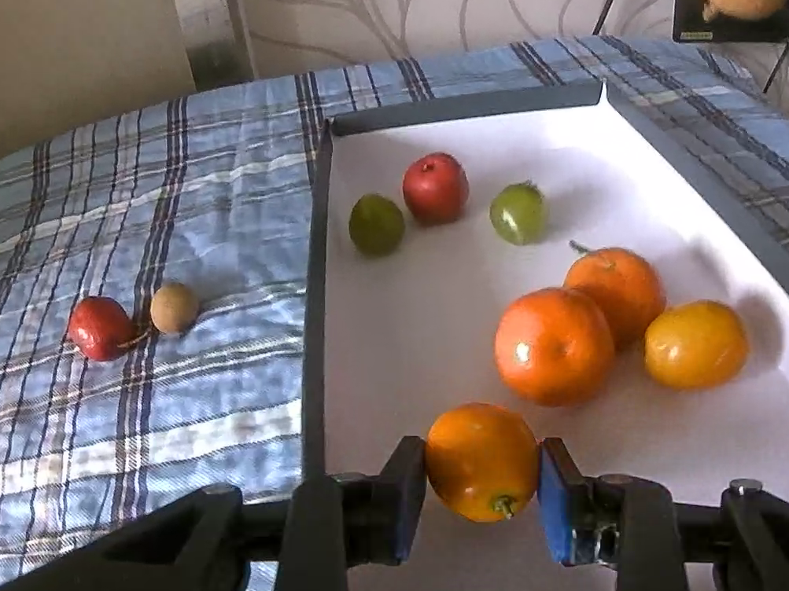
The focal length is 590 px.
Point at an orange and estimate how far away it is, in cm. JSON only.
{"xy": [551, 348], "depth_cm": 18.5}
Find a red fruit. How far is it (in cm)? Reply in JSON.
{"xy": [433, 185], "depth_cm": 27.8}
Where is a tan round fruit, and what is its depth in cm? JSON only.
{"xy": [175, 309], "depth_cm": 24.7}
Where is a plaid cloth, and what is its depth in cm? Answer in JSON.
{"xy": [1, 451], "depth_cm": 20.1}
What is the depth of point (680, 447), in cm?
18.8
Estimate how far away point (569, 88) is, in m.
0.337
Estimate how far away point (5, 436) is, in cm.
20.7
